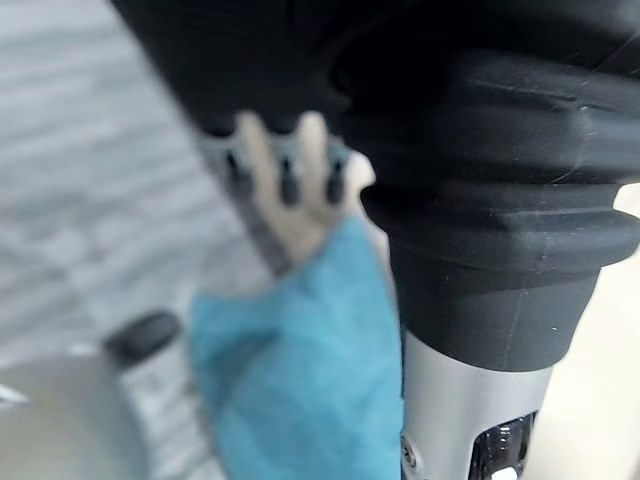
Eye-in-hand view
In camera coordinates, the surface at 417,175 has a depth of sixty-nine millimetres.
The camera's distance to the surface at 490,438 comes out to ninety millimetres.
From the lens, the surface at 434,176 is about sixty-seven millimetres away.
